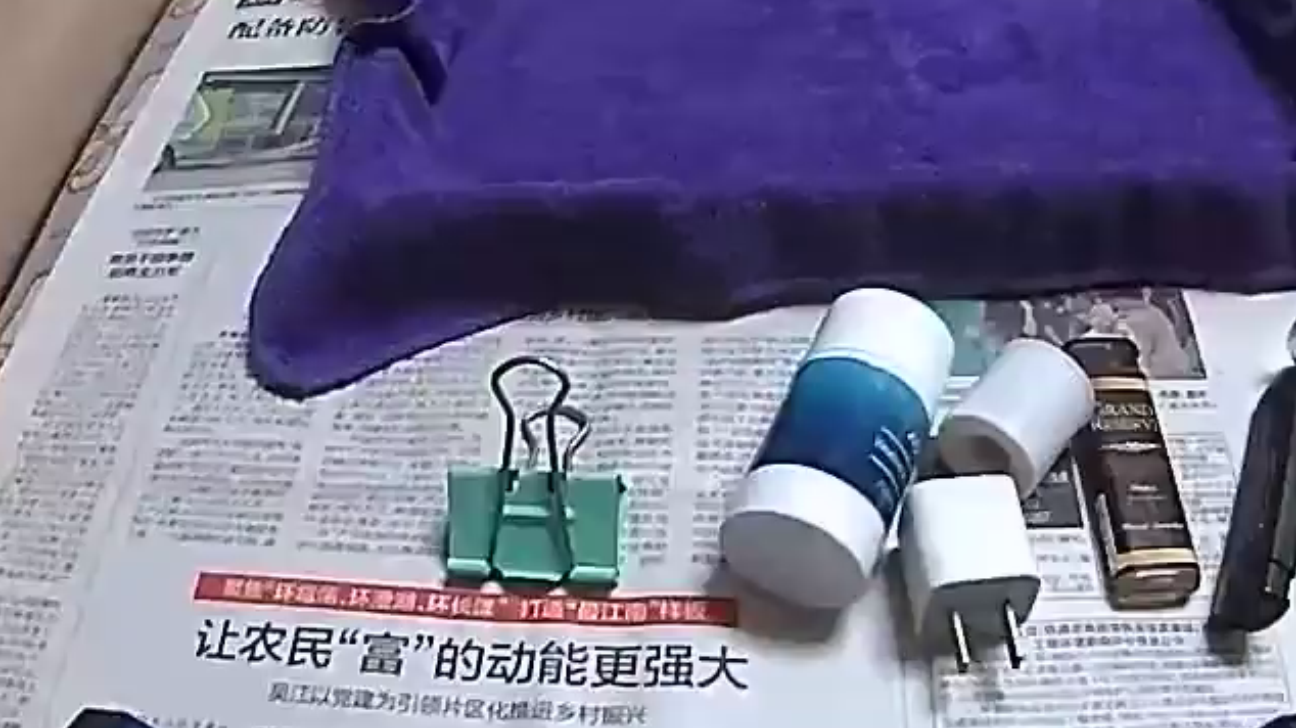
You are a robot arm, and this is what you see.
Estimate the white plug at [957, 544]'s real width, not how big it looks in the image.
around 2.9cm
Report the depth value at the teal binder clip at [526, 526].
around 30.0cm
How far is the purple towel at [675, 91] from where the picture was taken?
around 42.1cm
